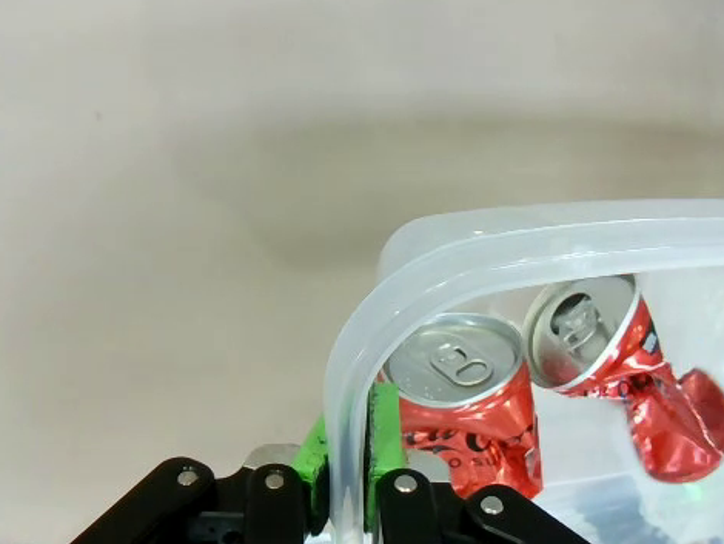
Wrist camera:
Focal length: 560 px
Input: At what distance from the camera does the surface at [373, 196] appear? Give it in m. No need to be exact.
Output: The depth is 0.33 metres.
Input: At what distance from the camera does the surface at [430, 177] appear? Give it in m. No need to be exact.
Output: The depth is 0.33 metres.
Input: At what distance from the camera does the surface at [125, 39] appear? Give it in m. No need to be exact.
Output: The depth is 0.27 metres.
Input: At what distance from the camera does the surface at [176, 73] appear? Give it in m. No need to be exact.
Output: The depth is 0.28 metres.
